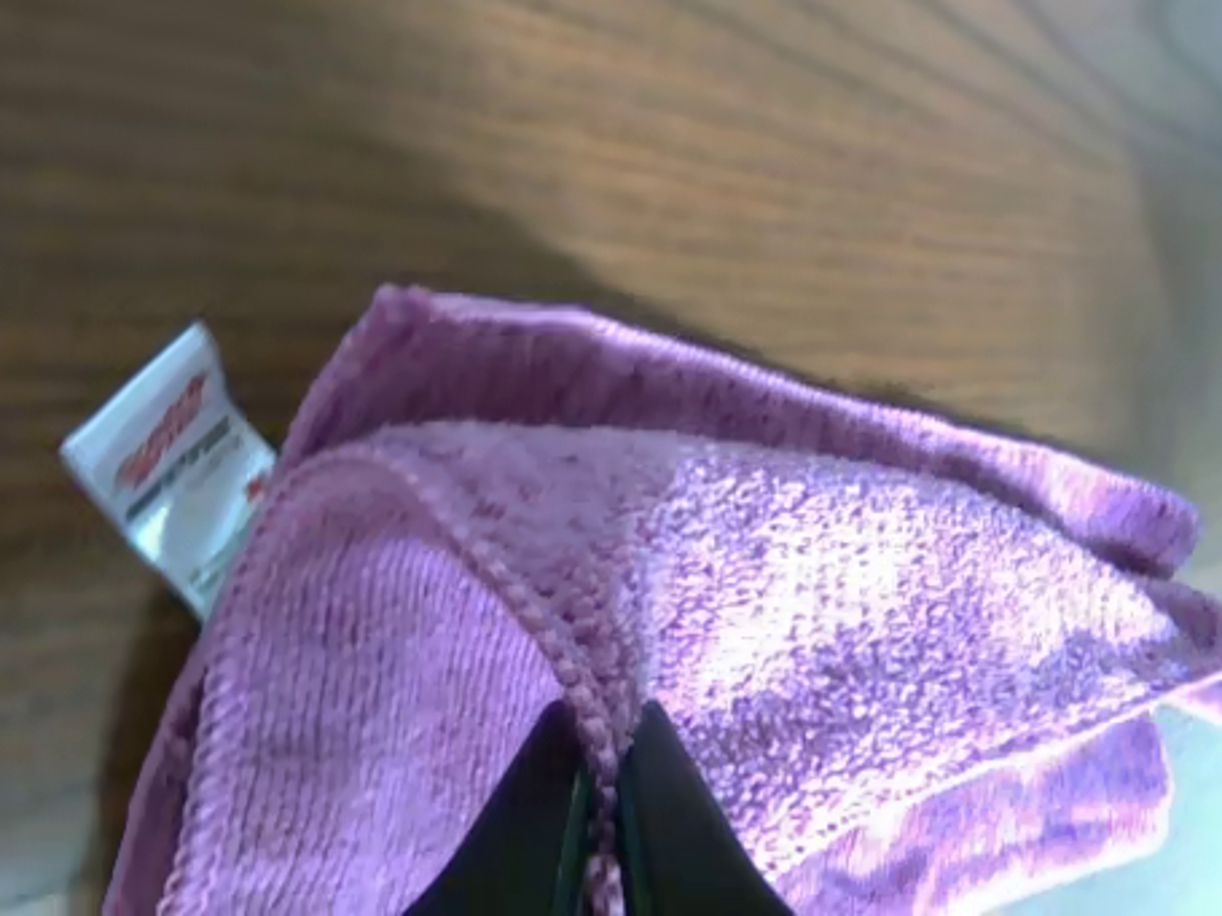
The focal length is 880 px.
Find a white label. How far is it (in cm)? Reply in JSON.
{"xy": [173, 460], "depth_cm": 11.6}
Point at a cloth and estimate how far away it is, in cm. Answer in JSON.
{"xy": [809, 619], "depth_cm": 16.8}
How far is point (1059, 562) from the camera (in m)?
0.22
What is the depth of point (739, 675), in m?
0.16
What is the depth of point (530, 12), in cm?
14.6
